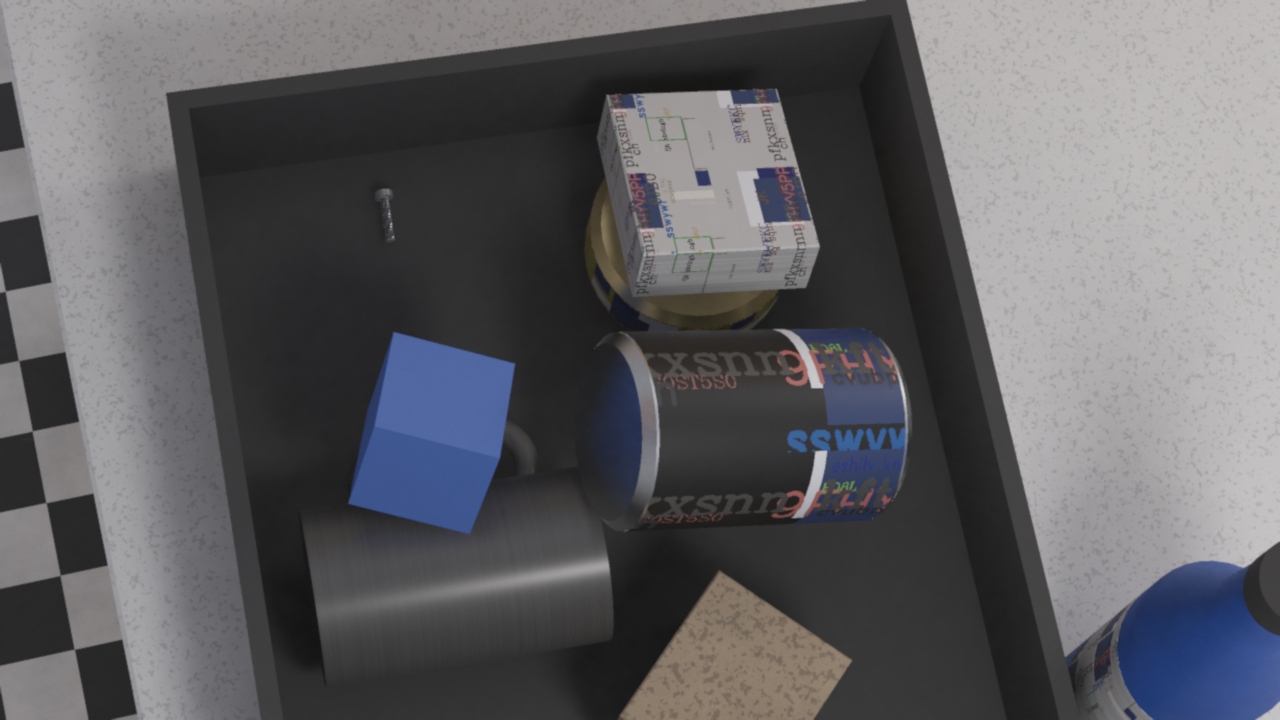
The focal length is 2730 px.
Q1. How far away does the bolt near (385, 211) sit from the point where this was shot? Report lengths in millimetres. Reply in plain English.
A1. The range from the camera to the bolt near (385, 211) is 1129 millimetres.

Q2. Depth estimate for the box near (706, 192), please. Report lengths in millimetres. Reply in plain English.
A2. The camera is separated from the box near (706, 192) by 1069 millimetres.

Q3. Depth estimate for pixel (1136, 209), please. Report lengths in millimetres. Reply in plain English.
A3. Seen from the camera, pixel (1136, 209) lies at a depth of 1174 millimetres.

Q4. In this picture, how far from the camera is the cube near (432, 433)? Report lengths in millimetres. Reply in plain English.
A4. The distance from the camera to the cube near (432, 433) is 990 millimetres.

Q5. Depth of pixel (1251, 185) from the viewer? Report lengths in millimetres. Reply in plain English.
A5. Pixel (1251, 185) has a depth from the camera of 1183 millimetres.

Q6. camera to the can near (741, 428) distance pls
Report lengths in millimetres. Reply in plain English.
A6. In this image, the depth of the can near (741, 428) is roughly 991 millimetres.

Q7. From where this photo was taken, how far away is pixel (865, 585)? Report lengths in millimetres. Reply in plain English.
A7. Pixel (865, 585) has a depth from the camera of 1106 millimetres.

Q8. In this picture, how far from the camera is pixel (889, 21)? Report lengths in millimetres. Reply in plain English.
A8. In camera coordinates, pixel (889, 21) has a depth of 1111 millimetres.

